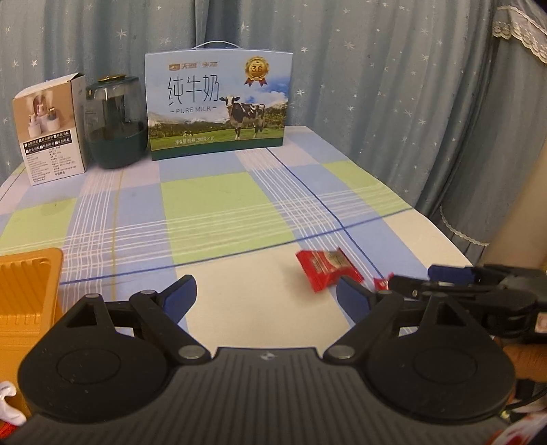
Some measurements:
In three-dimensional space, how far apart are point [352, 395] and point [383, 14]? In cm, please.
99.0 cm
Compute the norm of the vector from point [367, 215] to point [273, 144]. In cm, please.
26.1 cm
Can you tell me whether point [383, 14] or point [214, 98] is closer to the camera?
Point [214, 98]
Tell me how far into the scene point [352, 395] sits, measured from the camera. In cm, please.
4.4 cm
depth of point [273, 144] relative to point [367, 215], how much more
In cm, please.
16.2 cm
